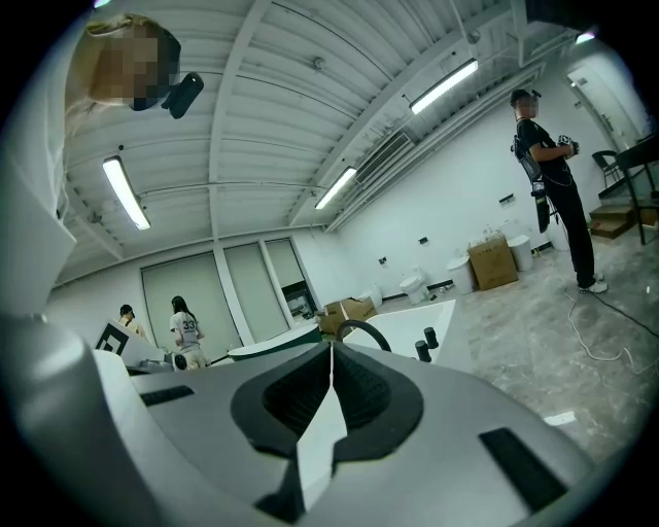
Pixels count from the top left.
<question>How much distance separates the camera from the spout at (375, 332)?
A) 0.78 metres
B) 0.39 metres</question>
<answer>B</answer>
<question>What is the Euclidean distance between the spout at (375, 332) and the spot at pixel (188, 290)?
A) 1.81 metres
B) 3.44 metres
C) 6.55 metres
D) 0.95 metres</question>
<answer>B</answer>
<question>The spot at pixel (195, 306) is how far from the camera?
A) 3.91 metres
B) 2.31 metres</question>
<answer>B</answer>
